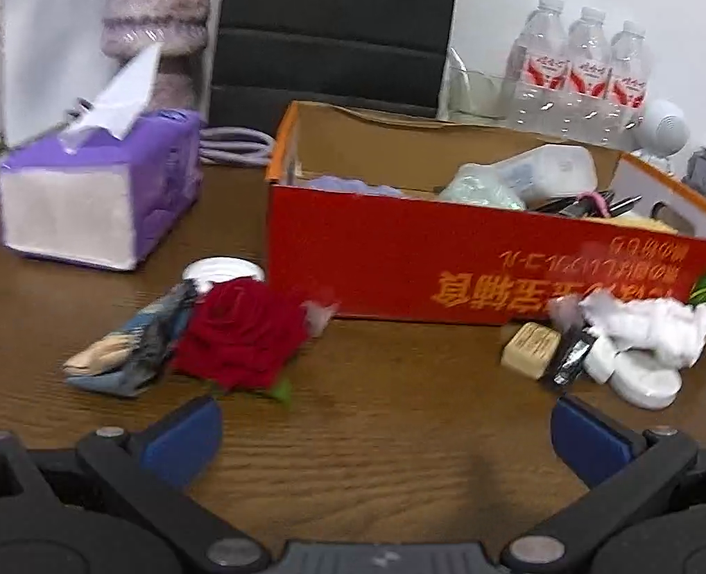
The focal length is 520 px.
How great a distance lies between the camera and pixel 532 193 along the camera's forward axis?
0.374 m

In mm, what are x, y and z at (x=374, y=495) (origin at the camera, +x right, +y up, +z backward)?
(7, -74, -175)

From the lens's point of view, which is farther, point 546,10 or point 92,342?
point 546,10

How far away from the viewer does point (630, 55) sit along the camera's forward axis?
0.564 m

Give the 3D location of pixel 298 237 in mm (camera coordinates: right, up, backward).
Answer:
(-26, 23, -241)

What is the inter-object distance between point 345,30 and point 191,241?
1.001 ft

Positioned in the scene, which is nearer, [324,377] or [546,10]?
[324,377]

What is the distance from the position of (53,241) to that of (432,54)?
1.359 feet

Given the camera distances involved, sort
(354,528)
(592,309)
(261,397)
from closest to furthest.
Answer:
1. (354,528)
2. (261,397)
3. (592,309)

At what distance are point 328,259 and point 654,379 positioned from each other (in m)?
0.177

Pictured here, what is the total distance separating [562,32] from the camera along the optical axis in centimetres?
55.9

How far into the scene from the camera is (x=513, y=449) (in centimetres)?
19.9

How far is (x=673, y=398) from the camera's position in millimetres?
225

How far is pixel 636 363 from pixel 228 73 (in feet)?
1.548

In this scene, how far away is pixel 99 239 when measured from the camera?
27.2 centimetres

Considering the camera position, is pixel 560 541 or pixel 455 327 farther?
pixel 455 327

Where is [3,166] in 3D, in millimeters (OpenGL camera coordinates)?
(-210, 69, -252)

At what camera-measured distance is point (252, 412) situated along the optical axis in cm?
20.4

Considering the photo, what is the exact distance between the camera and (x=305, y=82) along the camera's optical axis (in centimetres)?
52.1

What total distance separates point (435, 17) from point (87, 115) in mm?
376

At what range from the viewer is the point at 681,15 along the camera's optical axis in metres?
0.558

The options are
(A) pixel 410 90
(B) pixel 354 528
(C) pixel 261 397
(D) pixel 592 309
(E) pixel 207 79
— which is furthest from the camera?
(E) pixel 207 79

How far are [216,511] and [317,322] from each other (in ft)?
0.362
